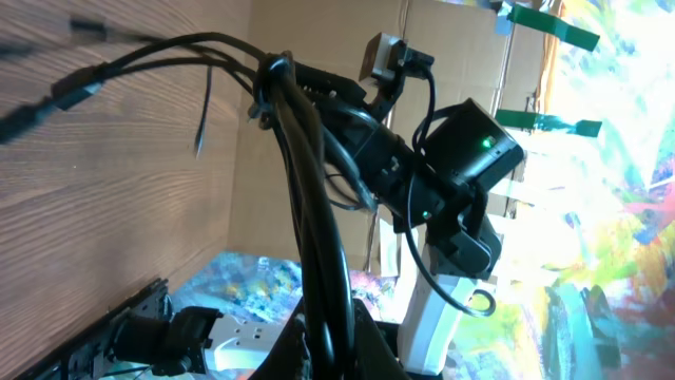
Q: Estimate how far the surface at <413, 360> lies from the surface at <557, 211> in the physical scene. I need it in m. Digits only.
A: 0.856
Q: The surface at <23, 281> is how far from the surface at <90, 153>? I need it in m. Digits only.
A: 0.163
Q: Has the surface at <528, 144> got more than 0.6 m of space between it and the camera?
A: yes
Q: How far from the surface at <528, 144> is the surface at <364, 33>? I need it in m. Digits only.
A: 0.588
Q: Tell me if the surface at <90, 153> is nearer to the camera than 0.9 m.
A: yes
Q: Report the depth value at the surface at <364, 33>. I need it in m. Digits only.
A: 0.992
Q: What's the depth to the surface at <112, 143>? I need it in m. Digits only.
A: 0.474
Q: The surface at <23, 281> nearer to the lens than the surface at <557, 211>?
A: yes
